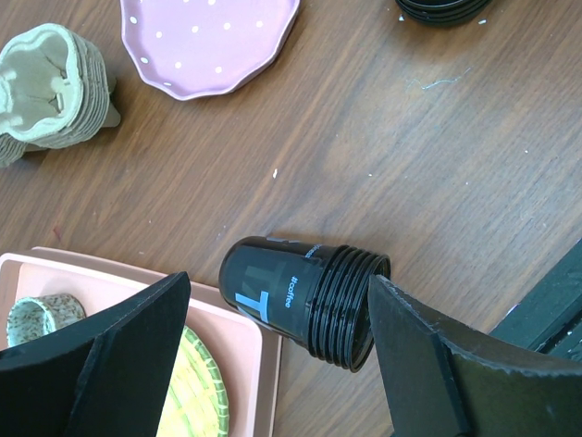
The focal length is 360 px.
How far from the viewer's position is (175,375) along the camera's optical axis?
13.40 inches

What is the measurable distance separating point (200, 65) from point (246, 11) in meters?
0.068

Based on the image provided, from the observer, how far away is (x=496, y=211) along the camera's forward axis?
0.927 ft

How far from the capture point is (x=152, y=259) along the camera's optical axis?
1.269ft

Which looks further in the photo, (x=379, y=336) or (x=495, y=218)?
(x=495, y=218)

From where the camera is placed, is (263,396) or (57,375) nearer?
(57,375)

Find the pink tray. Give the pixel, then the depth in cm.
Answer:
(270, 375), 32.6 cm

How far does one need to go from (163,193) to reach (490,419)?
1.218ft

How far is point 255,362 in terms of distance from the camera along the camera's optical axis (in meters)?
0.305

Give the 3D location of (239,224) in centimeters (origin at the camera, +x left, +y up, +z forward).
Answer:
(5.1, -0.6, 35.5)

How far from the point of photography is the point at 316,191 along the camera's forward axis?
33.0 centimetres

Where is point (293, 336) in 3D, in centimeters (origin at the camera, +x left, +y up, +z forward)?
(-0.2, -8.6, 26.1)

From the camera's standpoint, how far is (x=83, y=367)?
74mm

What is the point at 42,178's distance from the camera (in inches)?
17.37

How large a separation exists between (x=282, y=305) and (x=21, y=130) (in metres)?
0.320

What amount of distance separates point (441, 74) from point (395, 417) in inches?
10.93

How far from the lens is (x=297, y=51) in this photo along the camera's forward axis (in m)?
0.338

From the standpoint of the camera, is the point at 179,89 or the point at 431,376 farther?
the point at 179,89
